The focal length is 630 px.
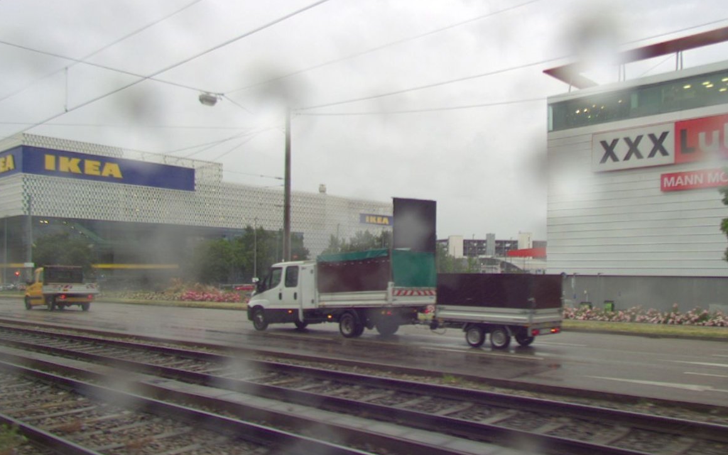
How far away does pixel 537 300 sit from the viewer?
1385 cm

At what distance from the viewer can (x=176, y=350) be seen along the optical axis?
13019 mm

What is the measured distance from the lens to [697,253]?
208 ft

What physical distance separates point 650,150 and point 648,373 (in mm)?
63839

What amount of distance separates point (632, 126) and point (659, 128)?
3007mm

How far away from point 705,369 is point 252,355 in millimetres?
8492

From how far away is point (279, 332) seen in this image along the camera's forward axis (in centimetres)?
1948

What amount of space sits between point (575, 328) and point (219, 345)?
8269 millimetres

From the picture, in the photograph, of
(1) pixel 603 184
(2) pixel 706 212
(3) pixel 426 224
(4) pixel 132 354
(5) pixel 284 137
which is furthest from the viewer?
(1) pixel 603 184

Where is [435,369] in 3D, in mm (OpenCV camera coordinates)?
(1982, 3800, 17017)

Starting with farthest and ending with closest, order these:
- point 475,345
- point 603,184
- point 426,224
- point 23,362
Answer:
1. point 603,184
2. point 426,224
3. point 475,345
4. point 23,362

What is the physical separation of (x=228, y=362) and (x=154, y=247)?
174ft

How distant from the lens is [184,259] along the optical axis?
63.9 meters

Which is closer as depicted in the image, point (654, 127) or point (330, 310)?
point (330, 310)

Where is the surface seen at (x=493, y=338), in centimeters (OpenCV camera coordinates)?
(306, 255, 1454)

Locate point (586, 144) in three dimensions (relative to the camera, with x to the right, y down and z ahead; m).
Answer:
(25.98, -9.33, 72.79)

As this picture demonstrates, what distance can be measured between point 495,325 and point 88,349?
378 inches

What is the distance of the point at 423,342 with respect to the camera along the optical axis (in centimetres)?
1606

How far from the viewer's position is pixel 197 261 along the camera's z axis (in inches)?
2553

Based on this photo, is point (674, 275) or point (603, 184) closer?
point (674, 275)

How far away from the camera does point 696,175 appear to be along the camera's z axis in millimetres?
63629

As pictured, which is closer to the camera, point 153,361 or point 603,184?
point 153,361

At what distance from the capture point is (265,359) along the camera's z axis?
1095 cm
